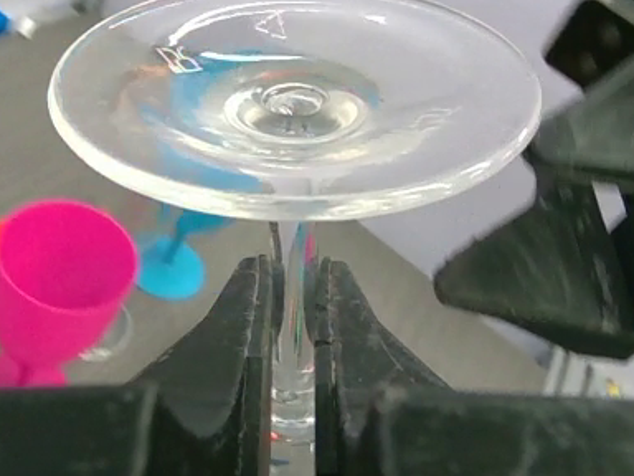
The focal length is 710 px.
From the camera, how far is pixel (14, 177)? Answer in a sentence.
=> The camera's distance to pixel (14, 177) comes out to 25.6 in.
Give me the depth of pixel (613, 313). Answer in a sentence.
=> The distance between the lens and pixel (613, 313) is 9.9 in.
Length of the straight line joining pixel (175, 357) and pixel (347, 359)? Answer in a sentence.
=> The real-world distance between pixel (175, 357) and pixel (347, 359) is approximately 0.9 in.
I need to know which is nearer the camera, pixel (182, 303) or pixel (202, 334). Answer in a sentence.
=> Between pixel (182, 303) and pixel (202, 334), the one closer to the camera is pixel (202, 334).
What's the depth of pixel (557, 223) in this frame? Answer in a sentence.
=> From the lens, pixel (557, 223) is about 10.6 in away.
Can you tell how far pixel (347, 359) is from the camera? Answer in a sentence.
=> Pixel (347, 359) has a depth from the camera of 3.7 in.
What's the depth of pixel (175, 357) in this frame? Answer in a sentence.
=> From the lens, pixel (175, 357) is about 3.7 in away.
